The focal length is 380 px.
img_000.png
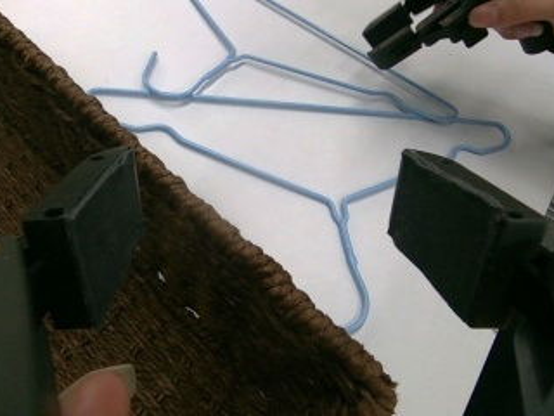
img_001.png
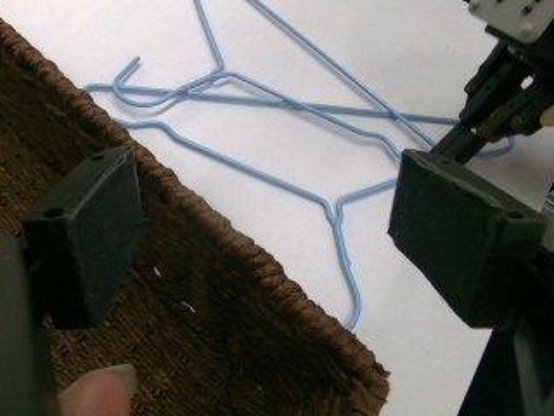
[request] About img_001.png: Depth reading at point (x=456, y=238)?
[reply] 89 millimeters
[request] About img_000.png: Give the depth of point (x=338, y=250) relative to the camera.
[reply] 276 millimeters
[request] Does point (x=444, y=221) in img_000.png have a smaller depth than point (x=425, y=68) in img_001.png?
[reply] yes
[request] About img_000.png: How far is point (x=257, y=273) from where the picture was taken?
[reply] 122 millimeters
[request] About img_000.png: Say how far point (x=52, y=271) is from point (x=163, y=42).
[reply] 328 millimeters
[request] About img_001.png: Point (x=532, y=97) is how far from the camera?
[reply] 274 millimeters
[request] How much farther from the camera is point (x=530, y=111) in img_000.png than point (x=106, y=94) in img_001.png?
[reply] 127 millimeters
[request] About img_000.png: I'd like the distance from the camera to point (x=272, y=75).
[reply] 358 millimeters
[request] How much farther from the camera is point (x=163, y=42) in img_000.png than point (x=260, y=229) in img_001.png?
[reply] 80 millimeters
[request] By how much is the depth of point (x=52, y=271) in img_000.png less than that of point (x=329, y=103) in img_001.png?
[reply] 280 millimeters
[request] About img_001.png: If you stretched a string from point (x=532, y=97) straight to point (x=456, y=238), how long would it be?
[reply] 244 millimeters
